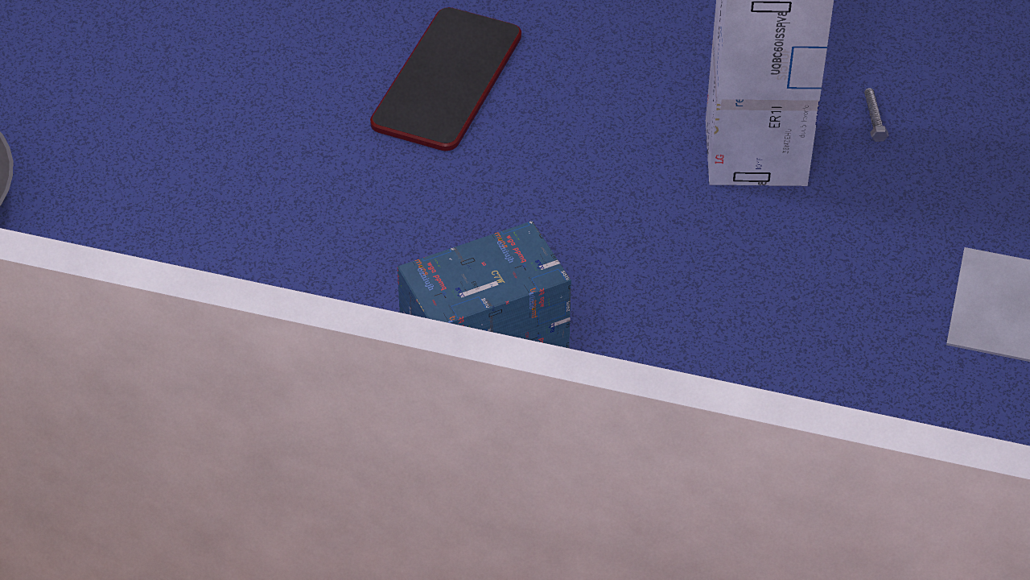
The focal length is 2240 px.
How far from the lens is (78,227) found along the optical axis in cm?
171.6

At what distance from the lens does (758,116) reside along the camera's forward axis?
5.549ft

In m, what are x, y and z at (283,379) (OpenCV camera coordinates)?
(-0.119, 0.046, 1.153)

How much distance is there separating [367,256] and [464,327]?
59.0cm

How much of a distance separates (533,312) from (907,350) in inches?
12.81

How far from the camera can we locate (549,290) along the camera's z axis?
1.46 m

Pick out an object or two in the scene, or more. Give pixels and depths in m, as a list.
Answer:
- phone (446, 79): 1.816 m

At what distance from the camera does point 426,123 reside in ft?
5.84

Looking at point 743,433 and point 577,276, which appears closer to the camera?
point 743,433

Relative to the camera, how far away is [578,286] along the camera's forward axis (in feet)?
5.50

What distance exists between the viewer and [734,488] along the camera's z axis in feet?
3.67

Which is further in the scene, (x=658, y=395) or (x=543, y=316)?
(x=543, y=316)

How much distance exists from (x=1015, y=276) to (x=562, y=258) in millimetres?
340

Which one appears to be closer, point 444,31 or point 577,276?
point 577,276

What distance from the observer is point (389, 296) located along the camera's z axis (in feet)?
5.47

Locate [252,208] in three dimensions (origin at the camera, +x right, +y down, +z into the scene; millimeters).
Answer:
(-203, -63, 1730)

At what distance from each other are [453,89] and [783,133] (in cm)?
27.8

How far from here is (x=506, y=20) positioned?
1.88 m
